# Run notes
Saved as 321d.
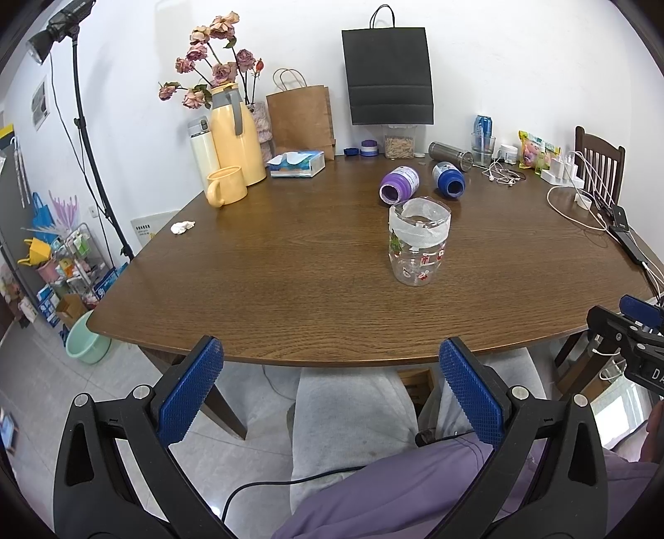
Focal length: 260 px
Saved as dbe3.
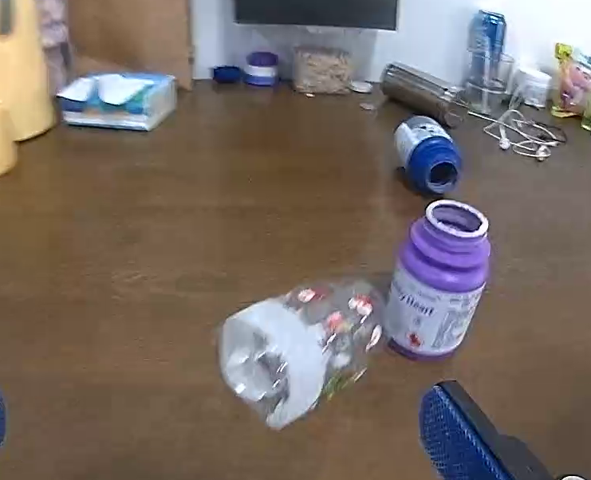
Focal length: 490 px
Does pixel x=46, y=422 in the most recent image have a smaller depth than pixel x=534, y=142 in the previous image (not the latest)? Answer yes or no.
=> Yes
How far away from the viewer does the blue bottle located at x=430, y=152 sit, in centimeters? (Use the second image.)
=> About 50.4 centimeters
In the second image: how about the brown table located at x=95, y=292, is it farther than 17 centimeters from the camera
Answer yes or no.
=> Yes
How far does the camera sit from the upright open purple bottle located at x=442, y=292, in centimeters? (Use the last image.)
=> About 30.0 centimeters
